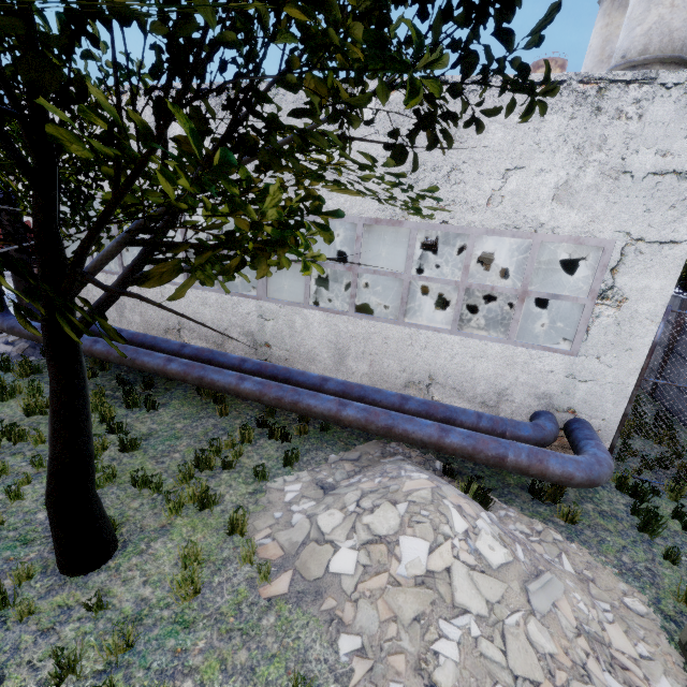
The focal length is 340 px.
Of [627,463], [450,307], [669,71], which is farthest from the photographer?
[450,307]

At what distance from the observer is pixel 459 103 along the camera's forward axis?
7.00 meters

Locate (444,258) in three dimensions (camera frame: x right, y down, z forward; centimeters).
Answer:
(546, -460, 1850)

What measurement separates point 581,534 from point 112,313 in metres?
14.4

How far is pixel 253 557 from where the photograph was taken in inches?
210

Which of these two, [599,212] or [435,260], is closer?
[599,212]

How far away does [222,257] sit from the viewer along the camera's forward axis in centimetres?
355

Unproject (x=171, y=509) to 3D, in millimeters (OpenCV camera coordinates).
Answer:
(-2992, 2880, 5965)

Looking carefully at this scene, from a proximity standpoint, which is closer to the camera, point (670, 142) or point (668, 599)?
point (668, 599)

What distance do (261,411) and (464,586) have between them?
6.29 m

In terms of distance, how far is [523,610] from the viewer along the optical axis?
4594mm

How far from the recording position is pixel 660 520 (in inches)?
263

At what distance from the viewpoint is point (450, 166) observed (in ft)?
24.2

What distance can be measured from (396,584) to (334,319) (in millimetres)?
6147

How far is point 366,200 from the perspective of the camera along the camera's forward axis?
812 centimetres

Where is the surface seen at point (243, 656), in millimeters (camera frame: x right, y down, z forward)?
(-1205, 3758, 4125)

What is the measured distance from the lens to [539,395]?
809 centimetres

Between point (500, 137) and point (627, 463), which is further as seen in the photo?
point (627, 463)

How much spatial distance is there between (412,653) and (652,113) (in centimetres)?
930

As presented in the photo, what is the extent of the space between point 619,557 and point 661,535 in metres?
1.29

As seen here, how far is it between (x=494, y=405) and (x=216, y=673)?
7269 millimetres

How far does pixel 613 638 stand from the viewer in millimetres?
4676

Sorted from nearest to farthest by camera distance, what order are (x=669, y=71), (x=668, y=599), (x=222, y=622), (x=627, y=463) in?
(x=222, y=622) < (x=668, y=599) < (x=669, y=71) < (x=627, y=463)
